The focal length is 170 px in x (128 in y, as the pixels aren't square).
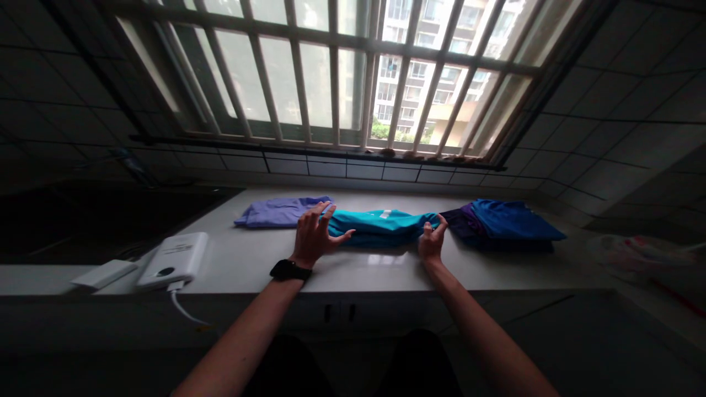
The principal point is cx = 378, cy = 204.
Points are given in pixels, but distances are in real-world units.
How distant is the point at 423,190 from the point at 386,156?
263 mm

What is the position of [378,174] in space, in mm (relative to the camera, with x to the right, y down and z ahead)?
(-2, -164, 723)

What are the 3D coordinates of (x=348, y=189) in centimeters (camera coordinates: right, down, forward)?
(-13.4, -8.0, 75.6)

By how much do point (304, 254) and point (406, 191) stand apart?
0.569 m

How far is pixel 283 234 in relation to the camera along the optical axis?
18.28 inches

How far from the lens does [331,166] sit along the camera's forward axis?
68.4 cm

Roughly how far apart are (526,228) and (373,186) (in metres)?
0.546

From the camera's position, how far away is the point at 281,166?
669 millimetres

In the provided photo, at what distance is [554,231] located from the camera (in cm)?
46.9

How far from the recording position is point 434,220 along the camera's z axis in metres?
0.451

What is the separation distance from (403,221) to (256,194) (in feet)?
1.771

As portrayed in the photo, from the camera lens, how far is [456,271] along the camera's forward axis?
0.450 m

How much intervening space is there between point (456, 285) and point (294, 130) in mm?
748

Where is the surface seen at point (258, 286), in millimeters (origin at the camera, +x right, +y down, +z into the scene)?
(-232, 210, 333)

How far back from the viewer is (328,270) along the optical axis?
37.7 centimetres

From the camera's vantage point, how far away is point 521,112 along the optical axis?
1.910 feet

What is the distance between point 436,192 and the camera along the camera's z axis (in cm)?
82.2
